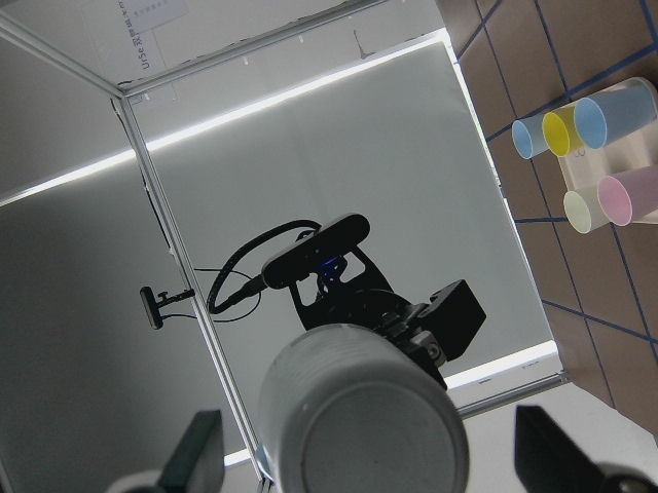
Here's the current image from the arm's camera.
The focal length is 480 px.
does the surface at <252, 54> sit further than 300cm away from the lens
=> no
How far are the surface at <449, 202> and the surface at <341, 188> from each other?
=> 48cm
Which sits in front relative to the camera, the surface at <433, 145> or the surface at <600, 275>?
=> the surface at <600, 275>
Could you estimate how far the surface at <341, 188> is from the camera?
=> 209cm
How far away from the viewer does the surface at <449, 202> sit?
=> 209cm
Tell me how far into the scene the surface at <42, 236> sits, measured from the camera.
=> 219cm
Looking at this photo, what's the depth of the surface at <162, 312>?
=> 147cm
